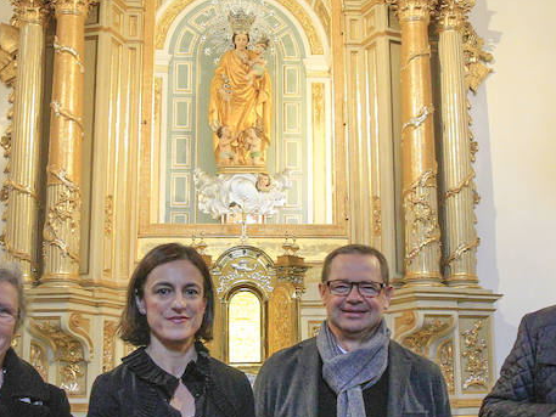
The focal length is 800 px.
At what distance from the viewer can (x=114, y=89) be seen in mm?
5447

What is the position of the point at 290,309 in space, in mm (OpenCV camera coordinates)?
(80, 658, 5221)

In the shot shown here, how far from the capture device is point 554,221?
564cm

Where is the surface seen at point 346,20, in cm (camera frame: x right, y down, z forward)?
(49, -135, 579)

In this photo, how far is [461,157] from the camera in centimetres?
533

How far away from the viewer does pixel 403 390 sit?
209 cm

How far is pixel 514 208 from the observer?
18.5ft

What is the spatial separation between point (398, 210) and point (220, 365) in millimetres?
3448

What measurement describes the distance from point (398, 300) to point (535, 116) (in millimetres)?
1800

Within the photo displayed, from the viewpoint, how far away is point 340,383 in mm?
2095

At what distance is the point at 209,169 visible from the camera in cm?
619

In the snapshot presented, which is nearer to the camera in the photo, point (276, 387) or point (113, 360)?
point (276, 387)

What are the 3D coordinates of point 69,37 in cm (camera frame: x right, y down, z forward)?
(-133, -109, 518)

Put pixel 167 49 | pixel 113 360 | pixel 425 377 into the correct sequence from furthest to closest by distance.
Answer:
pixel 167 49, pixel 113 360, pixel 425 377

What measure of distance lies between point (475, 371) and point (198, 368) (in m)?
3.39

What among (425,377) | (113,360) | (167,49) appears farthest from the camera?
(167,49)

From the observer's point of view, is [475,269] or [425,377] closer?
[425,377]

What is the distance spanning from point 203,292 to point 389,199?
345 centimetres

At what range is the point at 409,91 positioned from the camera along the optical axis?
5360 mm

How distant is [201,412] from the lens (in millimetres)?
1973

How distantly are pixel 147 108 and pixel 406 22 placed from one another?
188 cm

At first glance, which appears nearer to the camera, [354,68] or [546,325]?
[546,325]

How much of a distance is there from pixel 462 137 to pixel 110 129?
2.34 meters
